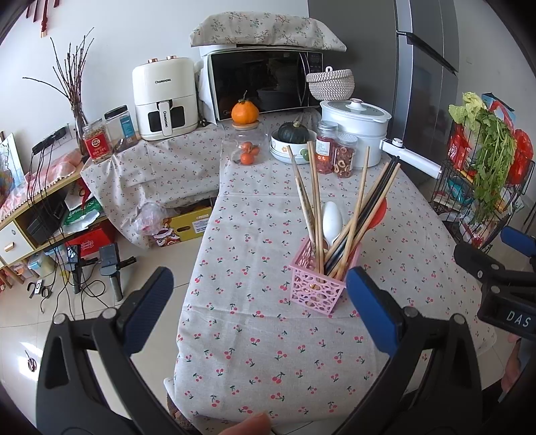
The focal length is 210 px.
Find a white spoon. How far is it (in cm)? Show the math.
Position in the image: (332, 219)
Edges: (332, 201), (333, 242)
Size in pixels = √((333 - 332)² + (242 - 201)²) = 41 px
True size ≈ 5.5 cm
Distance = focal length × true size / size in pixels = 210 × 5.5 / 41 = 28.2 cm
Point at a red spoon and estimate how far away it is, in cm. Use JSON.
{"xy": [380, 214], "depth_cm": 22.8}
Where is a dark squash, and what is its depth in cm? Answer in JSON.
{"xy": [295, 134], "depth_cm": 58.2}
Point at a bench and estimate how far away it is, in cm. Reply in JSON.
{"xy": [268, 351], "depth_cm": 23.3}
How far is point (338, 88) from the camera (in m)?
0.54
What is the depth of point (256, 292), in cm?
31.4
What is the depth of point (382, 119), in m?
0.45
